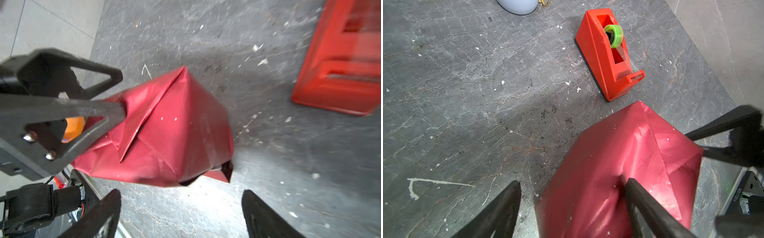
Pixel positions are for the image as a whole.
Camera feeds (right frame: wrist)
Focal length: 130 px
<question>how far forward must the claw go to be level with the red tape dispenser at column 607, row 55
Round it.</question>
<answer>19 cm</answer>
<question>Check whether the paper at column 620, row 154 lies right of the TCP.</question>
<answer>yes</answer>
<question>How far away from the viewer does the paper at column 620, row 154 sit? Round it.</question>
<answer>10 cm</answer>
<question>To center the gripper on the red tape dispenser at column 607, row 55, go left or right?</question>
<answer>right</answer>
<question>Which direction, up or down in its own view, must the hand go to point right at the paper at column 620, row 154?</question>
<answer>up</answer>
